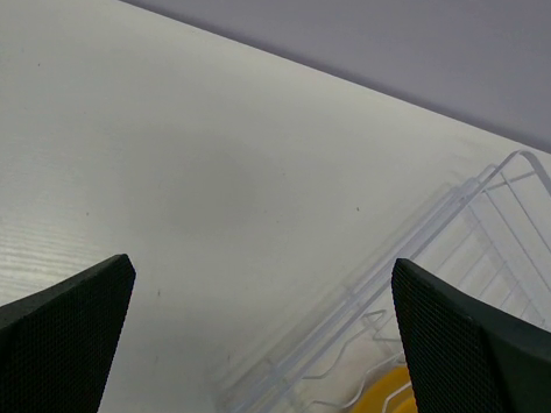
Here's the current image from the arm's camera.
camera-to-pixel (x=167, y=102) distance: 42 cm
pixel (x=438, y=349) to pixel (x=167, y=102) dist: 37 cm
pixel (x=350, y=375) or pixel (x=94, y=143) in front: pixel (x=94, y=143)
